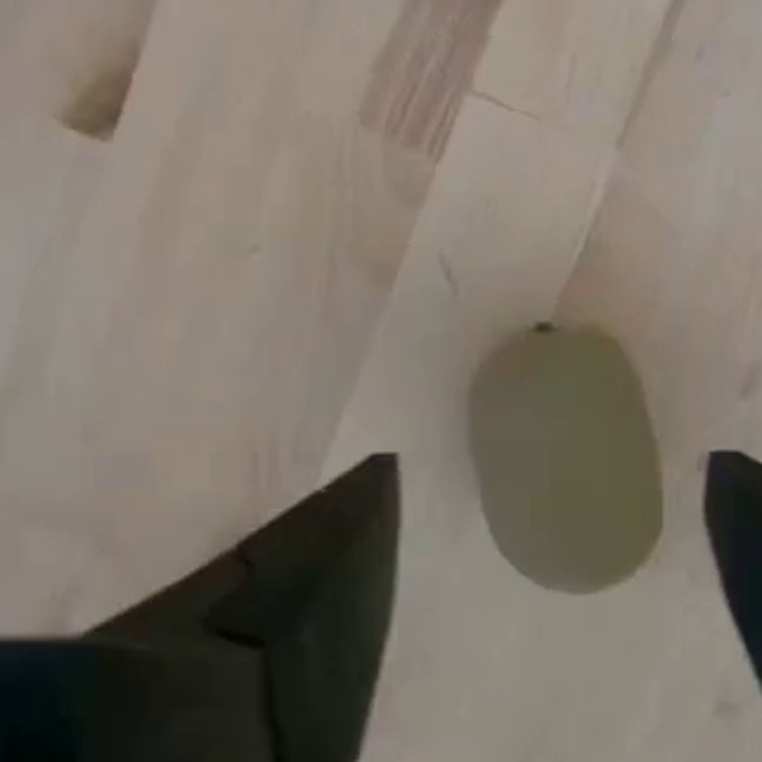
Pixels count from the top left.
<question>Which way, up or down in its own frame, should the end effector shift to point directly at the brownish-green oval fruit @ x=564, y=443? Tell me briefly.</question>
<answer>It's down.</answer>
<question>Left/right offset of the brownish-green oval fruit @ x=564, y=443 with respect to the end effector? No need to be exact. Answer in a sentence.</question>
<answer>The side offset from the fingertips to the brownish-green oval fruit @ x=564, y=443 works out to 12 mm right.</answer>
